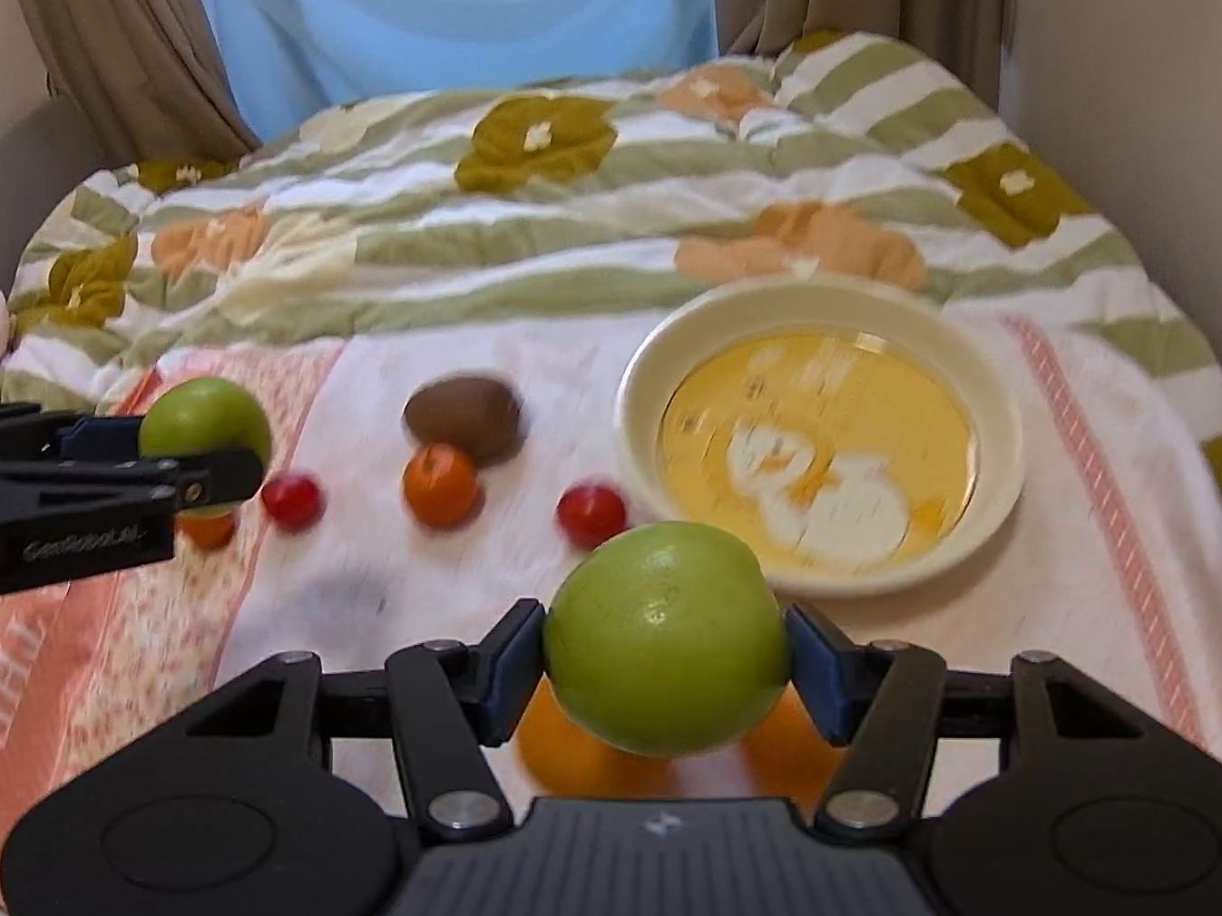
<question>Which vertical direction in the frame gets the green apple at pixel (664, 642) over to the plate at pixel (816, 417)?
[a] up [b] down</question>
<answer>a</answer>
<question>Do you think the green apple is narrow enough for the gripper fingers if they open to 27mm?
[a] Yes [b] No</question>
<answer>b</answer>
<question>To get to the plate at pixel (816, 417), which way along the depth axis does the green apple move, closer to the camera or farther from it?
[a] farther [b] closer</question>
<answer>a</answer>
